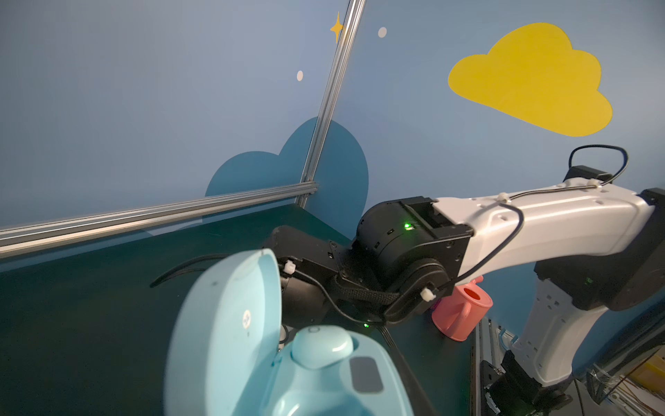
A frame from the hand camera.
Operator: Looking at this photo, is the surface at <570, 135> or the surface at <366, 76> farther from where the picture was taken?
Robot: The surface at <366, 76>.
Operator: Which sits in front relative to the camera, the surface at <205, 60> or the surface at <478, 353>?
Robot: The surface at <205, 60>.
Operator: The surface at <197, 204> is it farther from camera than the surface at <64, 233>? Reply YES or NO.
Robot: YES.
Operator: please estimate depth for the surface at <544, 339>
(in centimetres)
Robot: 35.5 cm.
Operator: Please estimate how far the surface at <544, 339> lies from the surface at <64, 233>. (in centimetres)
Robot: 76.1 cm.
